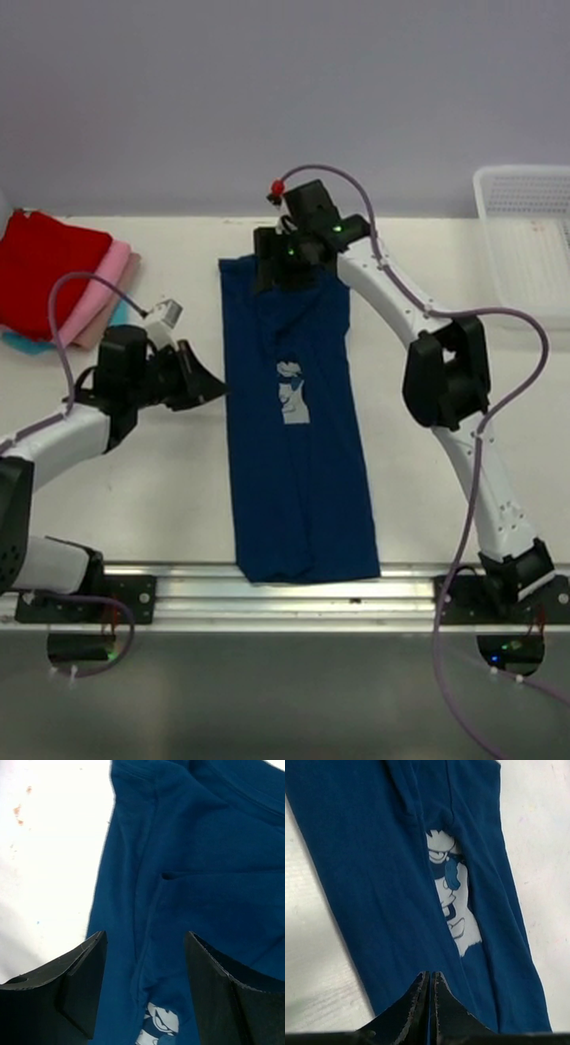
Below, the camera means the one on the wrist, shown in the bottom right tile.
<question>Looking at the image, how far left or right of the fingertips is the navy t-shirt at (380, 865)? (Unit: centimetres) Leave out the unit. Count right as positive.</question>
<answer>-4.1</answer>
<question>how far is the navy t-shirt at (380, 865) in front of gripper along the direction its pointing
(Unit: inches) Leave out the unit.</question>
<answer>3.7</answer>
